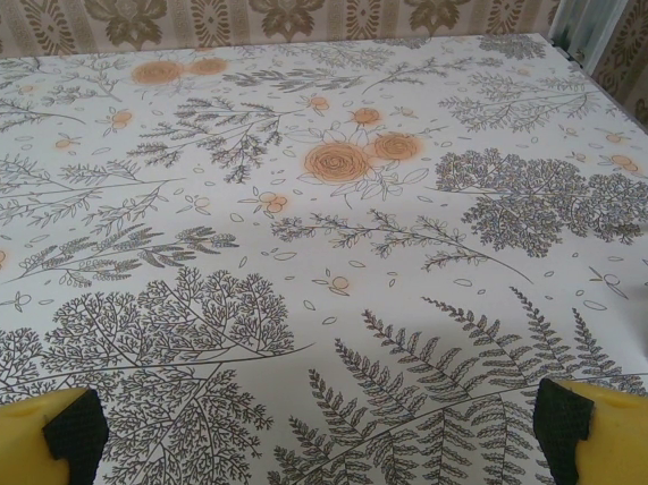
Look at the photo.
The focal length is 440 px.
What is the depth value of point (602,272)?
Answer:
Approximately 221 millimeters
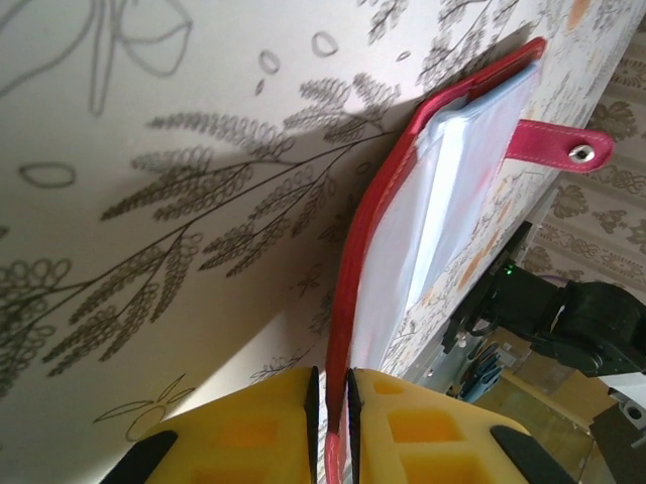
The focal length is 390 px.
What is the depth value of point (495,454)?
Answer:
Approximately 56 millimeters
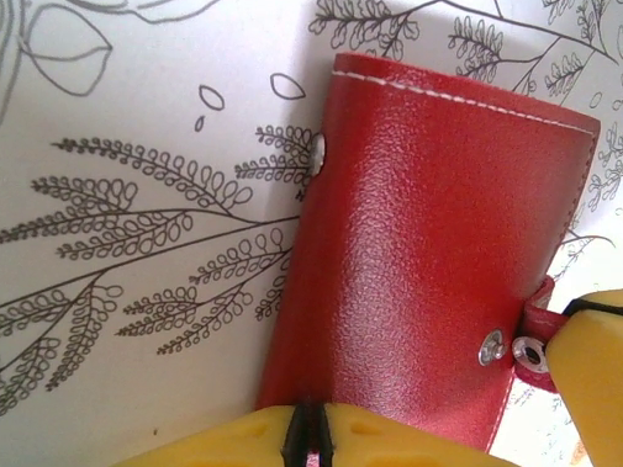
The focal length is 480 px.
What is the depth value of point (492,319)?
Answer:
Approximately 108 millimeters
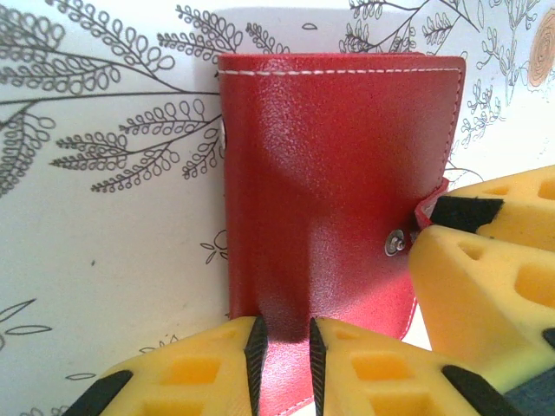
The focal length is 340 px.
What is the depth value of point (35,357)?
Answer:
Approximately 67 millimeters
